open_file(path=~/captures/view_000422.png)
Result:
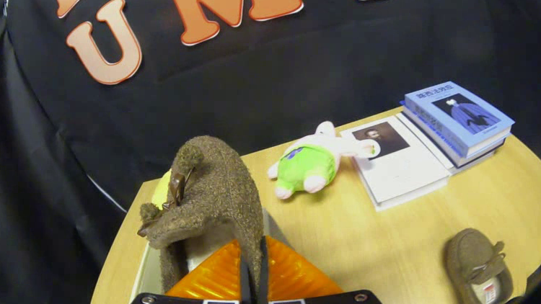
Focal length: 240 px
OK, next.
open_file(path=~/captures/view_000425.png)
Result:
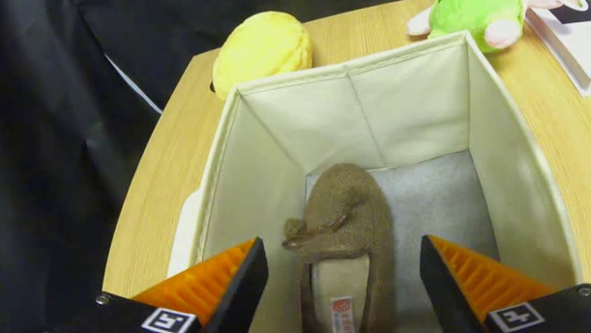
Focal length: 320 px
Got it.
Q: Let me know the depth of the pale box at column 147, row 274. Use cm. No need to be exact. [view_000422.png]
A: about 26 centimeters
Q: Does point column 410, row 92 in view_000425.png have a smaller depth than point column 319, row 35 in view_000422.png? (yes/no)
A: yes
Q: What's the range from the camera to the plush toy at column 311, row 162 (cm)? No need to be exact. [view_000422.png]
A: about 43 centimeters
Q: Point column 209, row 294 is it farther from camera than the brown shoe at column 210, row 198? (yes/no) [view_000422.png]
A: no
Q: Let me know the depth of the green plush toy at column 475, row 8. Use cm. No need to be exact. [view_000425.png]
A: about 28 centimeters
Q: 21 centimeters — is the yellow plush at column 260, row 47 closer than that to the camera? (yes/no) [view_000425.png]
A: no
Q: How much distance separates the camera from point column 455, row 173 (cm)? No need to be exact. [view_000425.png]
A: about 29 centimeters
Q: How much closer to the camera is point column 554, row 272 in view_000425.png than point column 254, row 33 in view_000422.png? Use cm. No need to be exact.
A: 49 centimeters
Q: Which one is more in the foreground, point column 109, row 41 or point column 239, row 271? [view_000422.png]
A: point column 239, row 271
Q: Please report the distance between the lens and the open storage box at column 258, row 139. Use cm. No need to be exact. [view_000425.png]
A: about 27 centimeters
